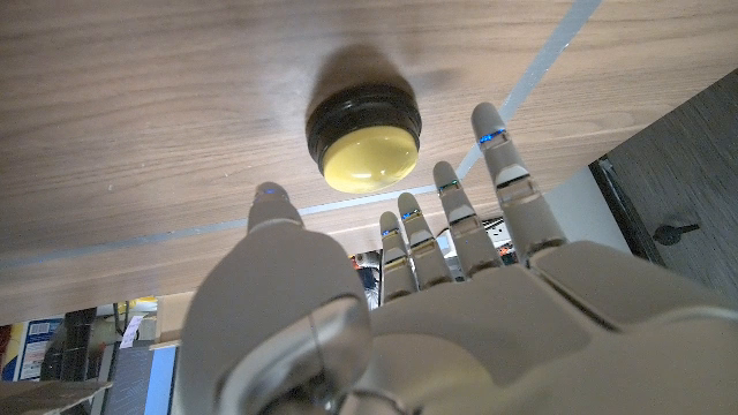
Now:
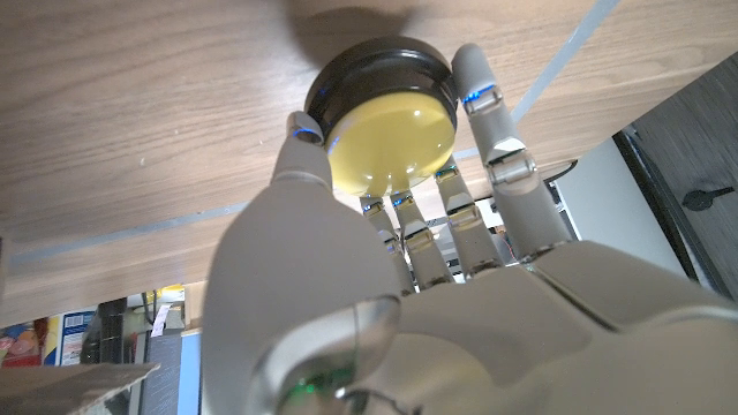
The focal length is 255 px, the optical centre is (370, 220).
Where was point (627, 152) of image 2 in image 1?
[604, 185]
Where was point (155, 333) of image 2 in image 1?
[124, 345]
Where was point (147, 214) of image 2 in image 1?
[115, 232]
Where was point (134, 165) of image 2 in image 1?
[102, 190]
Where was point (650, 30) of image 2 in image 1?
[578, 98]
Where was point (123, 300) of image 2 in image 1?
[93, 310]
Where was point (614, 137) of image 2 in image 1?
[591, 169]
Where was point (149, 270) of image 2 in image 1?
[120, 282]
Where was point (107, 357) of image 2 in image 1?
[69, 369]
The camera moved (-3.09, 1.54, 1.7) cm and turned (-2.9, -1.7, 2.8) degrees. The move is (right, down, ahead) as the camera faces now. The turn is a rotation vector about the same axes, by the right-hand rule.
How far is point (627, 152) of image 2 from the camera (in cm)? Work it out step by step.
In image 1: (604, 185)
Lens distortion: small
Without the rotation = (604, 185) rotated by (2.9, 1.7, -2.8) degrees = (618, 158)
Shift in x = 618 - 627 = -9 px, too small to triangulate
Estimated depth ≈ 140.6 cm
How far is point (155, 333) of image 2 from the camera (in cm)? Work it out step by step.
In image 1: (124, 345)
Lens distortion: small, but non-square pixels can throw off triangulation
Estimated depth ≈ 70.7 cm
